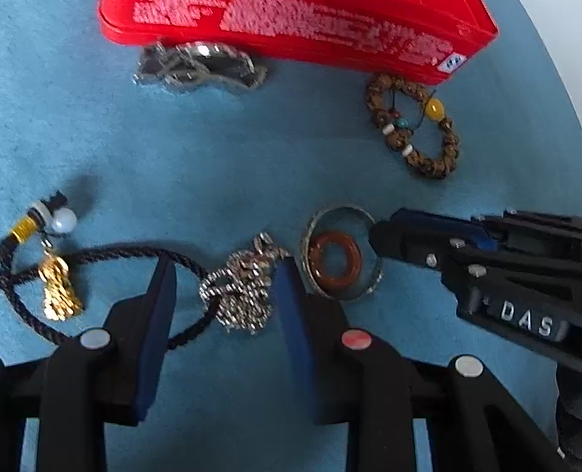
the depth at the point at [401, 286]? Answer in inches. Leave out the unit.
8

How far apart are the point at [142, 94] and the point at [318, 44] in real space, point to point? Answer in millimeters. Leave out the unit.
100

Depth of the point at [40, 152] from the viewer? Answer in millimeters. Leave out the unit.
132

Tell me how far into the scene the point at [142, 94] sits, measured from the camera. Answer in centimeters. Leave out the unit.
16

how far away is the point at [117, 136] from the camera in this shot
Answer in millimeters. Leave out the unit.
149

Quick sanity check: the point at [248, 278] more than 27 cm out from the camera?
No

